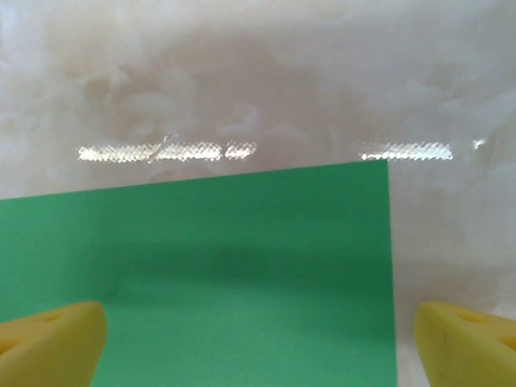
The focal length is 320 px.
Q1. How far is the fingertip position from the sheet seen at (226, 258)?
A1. around 20 mm

